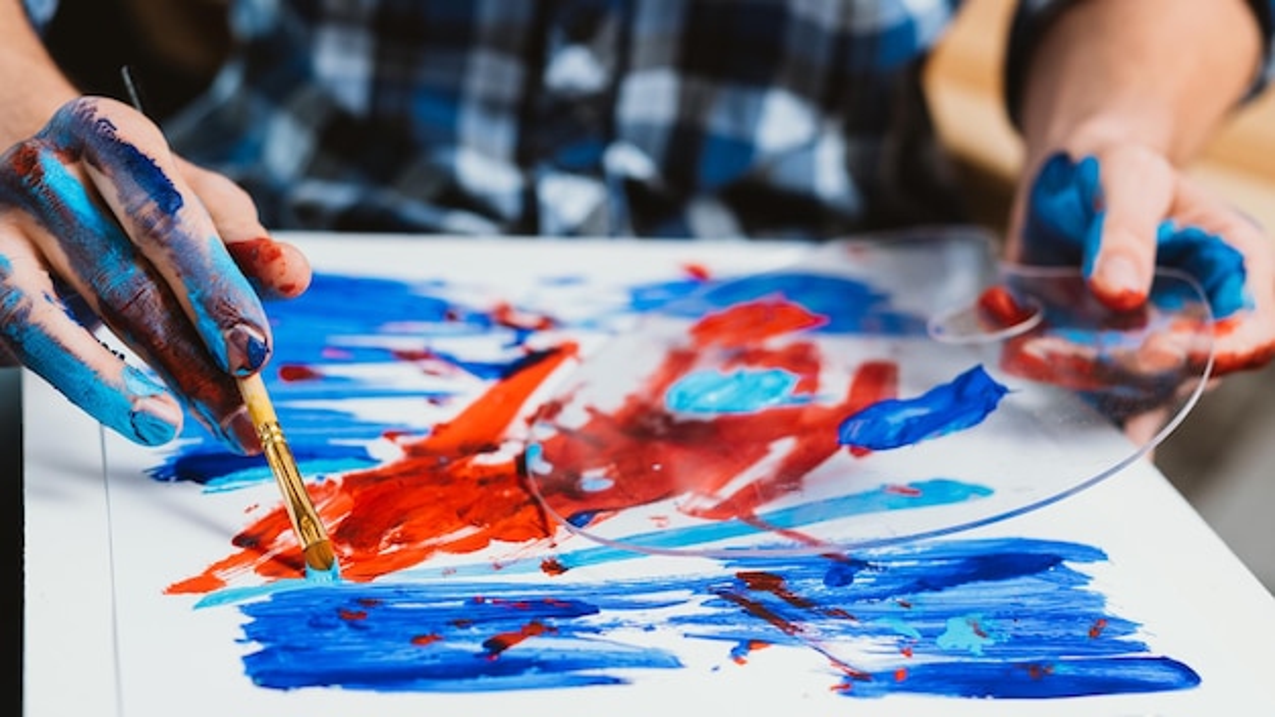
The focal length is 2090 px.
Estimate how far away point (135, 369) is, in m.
0.646
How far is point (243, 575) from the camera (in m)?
0.627
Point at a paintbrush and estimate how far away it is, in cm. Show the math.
Position in the image: (275, 440)
Edge pixels: (125, 66), (324, 571)
Span in the image = sqrt((324 - 125)^2 + (571 - 66)^2) = 543 px
Actual span ≈ 16.6 cm
Depth = focal length * actual span / span in the image = 2090 * 16.6 / 543 = 63.9 cm
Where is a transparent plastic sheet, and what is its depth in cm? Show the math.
Position in the image: (858, 400)
Edge pixels: (528, 461), (1206, 345)
Span in the image = sqrt((1206 - 528)^2 + (461 - 345)^2) = 688 px
Actual span ≈ 24.1 cm
Depth = focal length * actual span / span in the image = 2090 * 24.1 / 688 = 73.2 cm
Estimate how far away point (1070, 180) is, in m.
0.825
